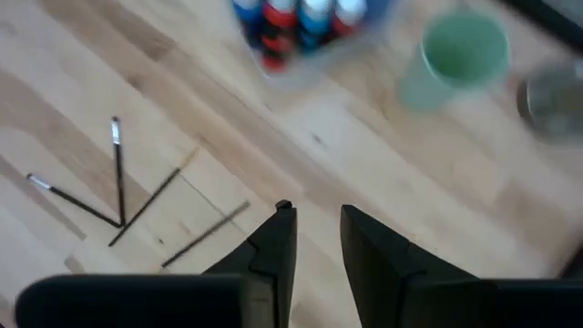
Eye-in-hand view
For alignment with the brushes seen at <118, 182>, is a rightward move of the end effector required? No
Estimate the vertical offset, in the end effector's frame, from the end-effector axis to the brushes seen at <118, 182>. Down 97 mm
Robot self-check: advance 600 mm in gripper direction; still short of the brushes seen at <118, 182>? No
